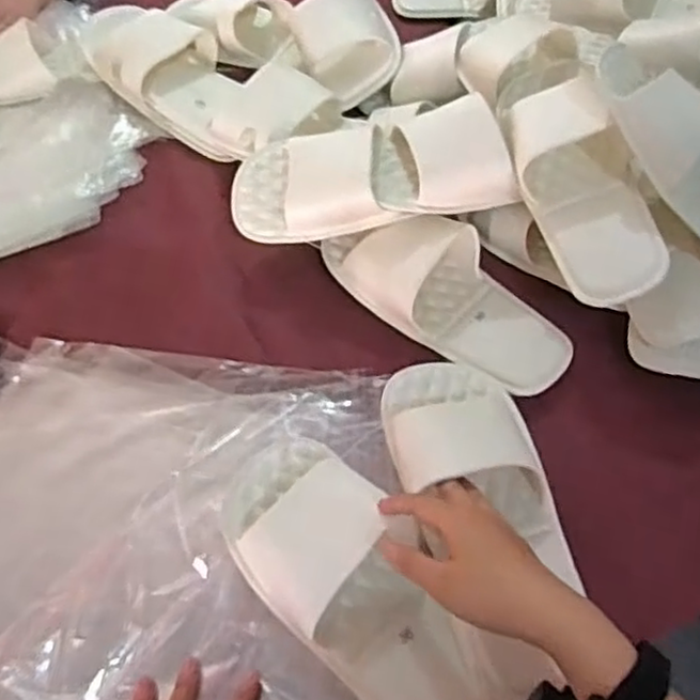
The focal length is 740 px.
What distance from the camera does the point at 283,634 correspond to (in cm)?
56.1

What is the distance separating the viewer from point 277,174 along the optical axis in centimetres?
70.7

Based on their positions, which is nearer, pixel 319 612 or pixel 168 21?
pixel 319 612

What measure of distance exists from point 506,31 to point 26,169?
19.77 inches

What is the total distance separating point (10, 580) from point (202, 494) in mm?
147

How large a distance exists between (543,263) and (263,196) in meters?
0.268

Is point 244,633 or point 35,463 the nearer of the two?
point 244,633

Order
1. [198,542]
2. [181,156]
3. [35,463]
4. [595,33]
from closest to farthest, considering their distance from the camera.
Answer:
[198,542]
[35,463]
[595,33]
[181,156]

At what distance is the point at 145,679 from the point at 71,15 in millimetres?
780

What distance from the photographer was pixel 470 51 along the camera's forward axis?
73.3 centimetres

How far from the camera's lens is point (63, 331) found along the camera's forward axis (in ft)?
2.342

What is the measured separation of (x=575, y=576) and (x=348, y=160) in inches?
15.86

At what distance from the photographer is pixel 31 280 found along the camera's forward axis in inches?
29.33

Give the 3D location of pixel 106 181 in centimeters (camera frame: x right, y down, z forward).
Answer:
(-24.7, -17.6, 79.6)

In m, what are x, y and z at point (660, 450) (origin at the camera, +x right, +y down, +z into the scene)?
(0.263, 0.085, 0.605)

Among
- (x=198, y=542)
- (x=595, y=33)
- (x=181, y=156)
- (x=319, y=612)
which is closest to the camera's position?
(x=319, y=612)

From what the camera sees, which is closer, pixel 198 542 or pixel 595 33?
pixel 198 542

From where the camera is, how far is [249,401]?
668 millimetres

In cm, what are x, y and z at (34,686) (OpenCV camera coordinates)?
(-19.5, 21.1, 51.7)

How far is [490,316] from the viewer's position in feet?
2.183

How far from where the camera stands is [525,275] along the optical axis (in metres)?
0.689

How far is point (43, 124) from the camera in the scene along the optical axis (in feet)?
2.656

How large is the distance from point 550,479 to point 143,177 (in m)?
0.515
